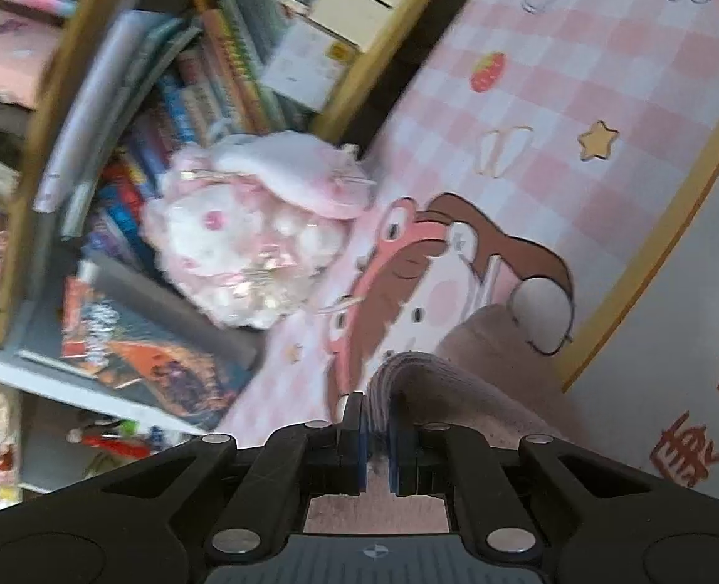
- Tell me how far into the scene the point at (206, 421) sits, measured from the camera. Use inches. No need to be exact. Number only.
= 22
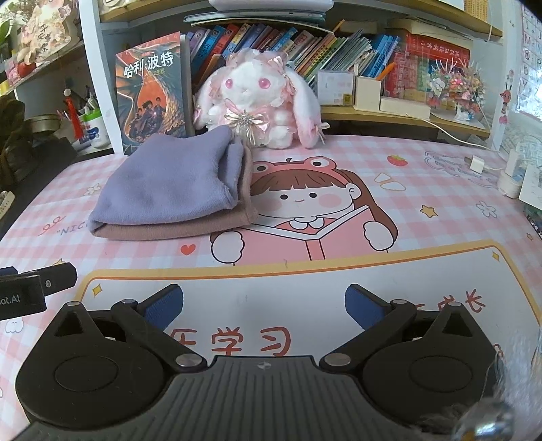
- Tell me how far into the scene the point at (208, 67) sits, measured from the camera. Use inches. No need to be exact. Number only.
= 17
